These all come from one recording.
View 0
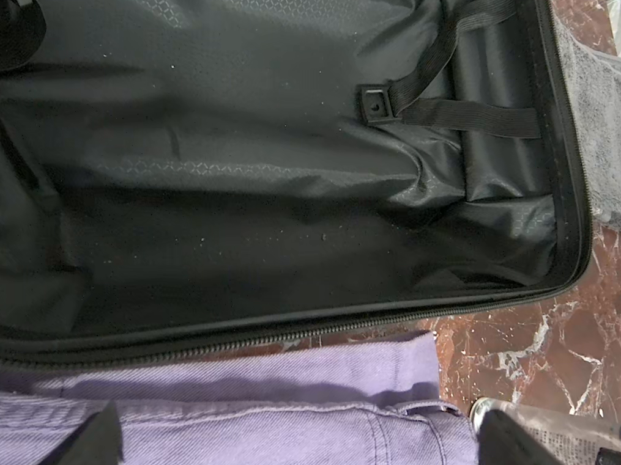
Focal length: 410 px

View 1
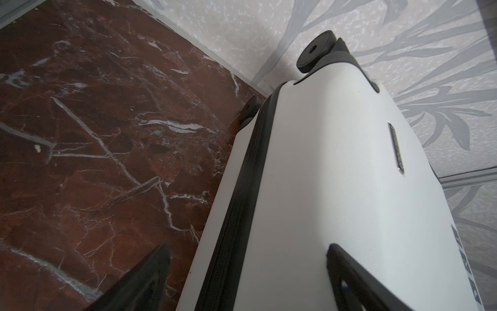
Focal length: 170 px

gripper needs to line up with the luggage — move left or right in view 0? left
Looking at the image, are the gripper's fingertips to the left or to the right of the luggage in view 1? left
